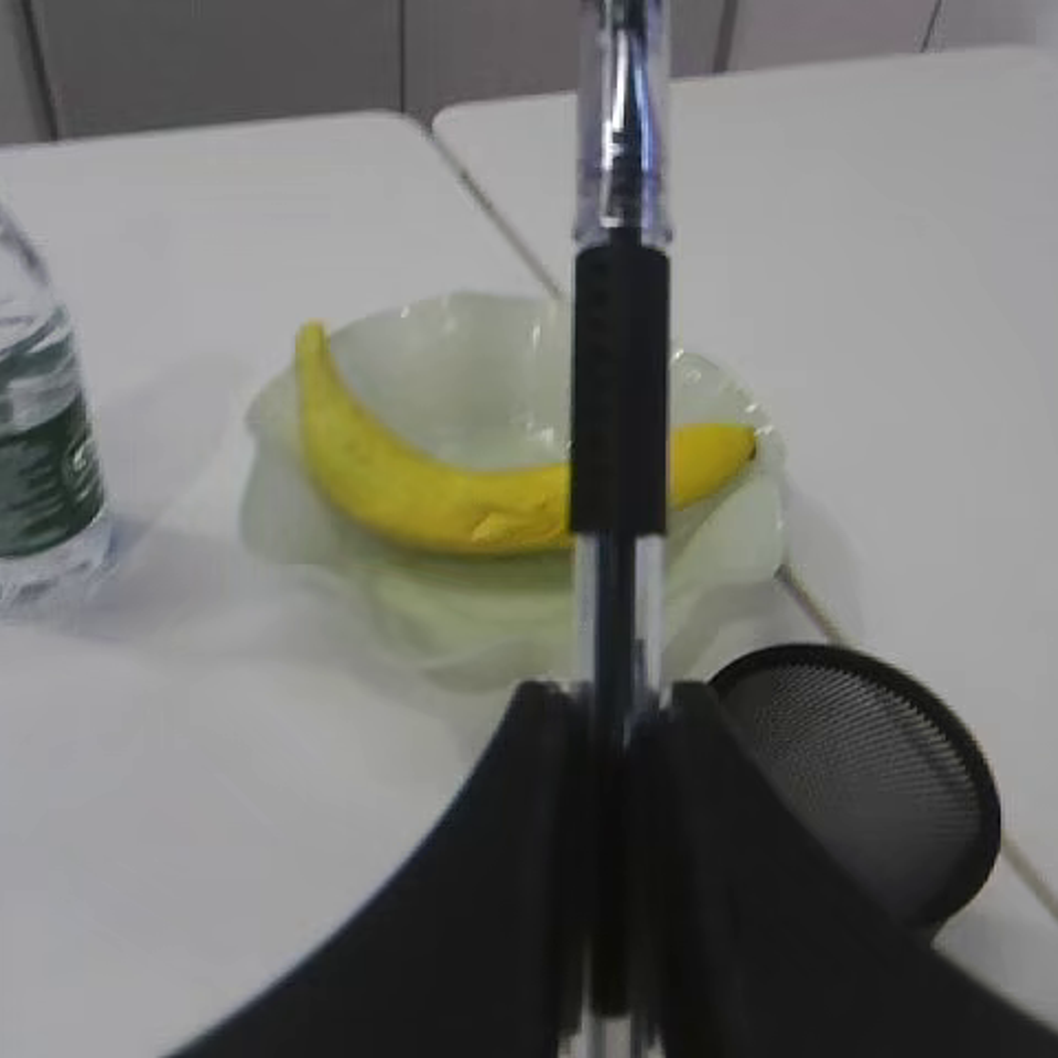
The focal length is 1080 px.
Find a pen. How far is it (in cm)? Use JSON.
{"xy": [622, 329], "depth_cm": 10.9}
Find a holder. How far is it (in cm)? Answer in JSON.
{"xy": [867, 774], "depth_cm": 33.2}
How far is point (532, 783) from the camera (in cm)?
9.2
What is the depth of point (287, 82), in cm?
131.3
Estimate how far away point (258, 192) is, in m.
0.675
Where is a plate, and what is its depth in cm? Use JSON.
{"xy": [728, 552], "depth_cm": 43.7}
